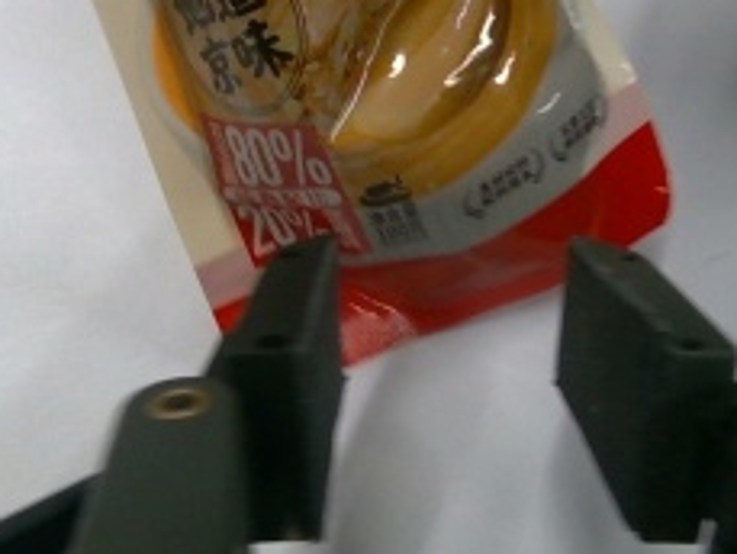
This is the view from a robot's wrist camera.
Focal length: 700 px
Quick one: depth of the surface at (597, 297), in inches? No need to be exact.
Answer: About 4 in.
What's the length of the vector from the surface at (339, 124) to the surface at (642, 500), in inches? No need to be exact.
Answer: About 3 in.
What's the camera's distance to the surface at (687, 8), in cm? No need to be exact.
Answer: About 21 cm.
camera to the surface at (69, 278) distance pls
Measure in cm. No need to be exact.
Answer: About 15 cm.
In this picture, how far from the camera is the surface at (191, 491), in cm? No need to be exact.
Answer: About 6 cm.
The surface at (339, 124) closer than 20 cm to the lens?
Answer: Yes.
